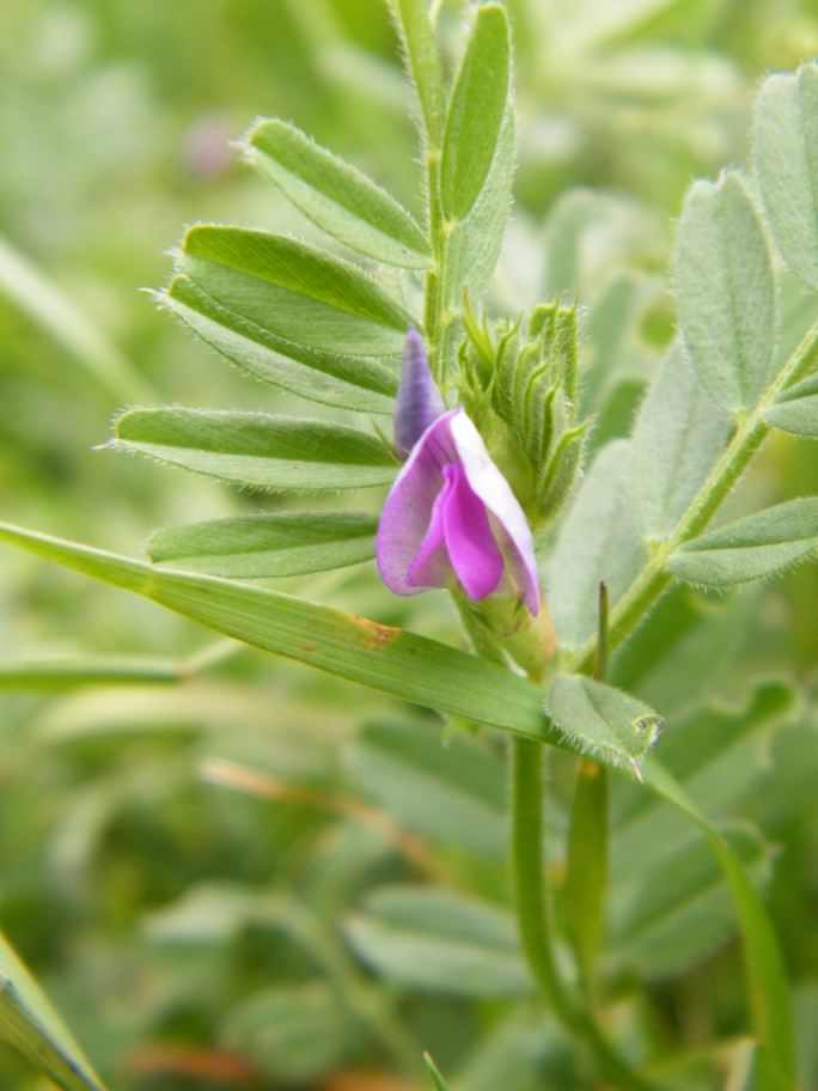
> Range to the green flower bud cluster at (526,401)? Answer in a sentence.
The camera sees the green flower bud cluster at (526,401) at a depth of 13cm.
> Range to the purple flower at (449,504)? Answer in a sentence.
The camera sees the purple flower at (449,504) at a depth of 13cm.
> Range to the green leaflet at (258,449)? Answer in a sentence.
The camera sees the green leaflet at (258,449) at a depth of 14cm.
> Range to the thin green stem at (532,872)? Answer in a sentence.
The camera sees the thin green stem at (532,872) at a depth of 15cm.
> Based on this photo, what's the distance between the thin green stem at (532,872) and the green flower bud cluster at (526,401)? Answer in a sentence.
Between the thin green stem at (532,872) and the green flower bud cluster at (526,401), the distance is 4cm.
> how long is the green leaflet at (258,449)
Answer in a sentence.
The estimate for the length of the green leaflet at (258,449) is 2cm.
